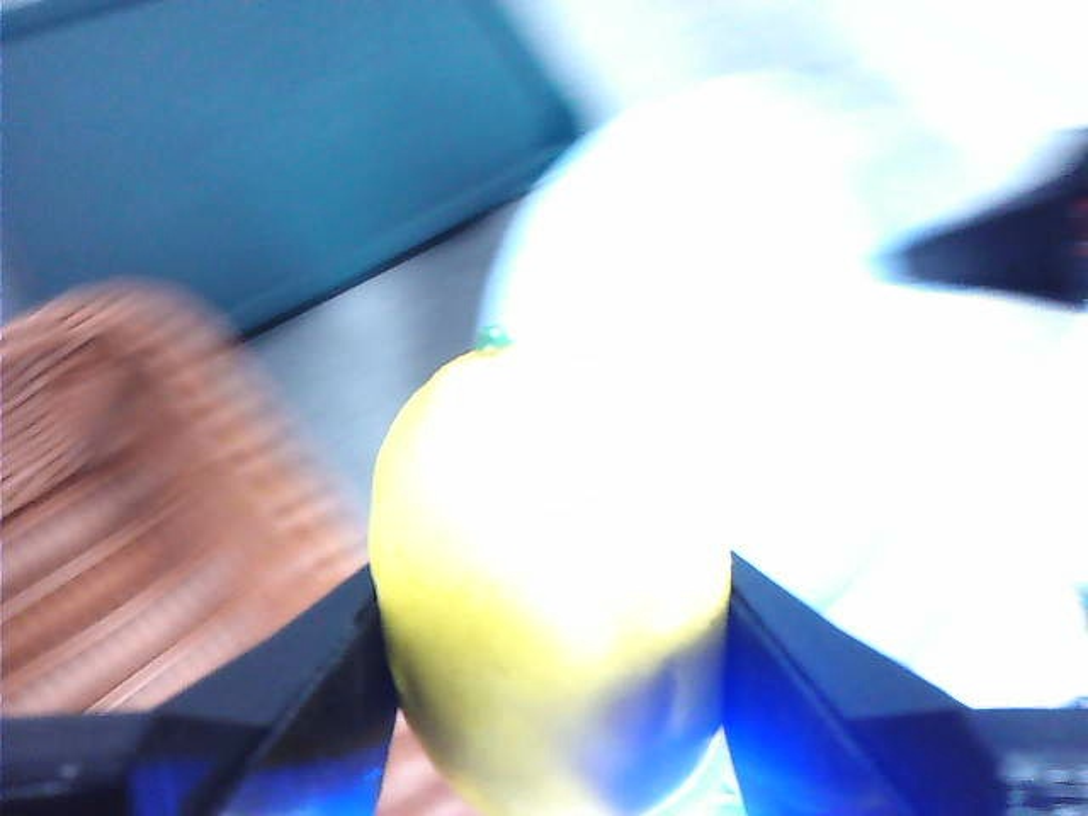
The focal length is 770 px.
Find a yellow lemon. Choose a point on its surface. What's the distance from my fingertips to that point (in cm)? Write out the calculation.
Where the fingertips would meet: pixel (556, 564), depth ≈ 13.3 cm
Yellow lemon: pixel (549, 560), depth ≈ 9.5 cm
Forward = object depth - fingertip depth = 9.5 - 13.3 = -3.8 cm
Right of the fingertips ≈ -0.1 cm
Down from the fingertips ≈ -0.8 cm
Distance = √(forward² + right² + down²) = √((-3.8)² + (-0.1)² + (-0.8)²) = 3.9 cm
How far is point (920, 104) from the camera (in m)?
0.53
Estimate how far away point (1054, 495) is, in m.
0.47
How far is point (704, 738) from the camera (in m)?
0.11
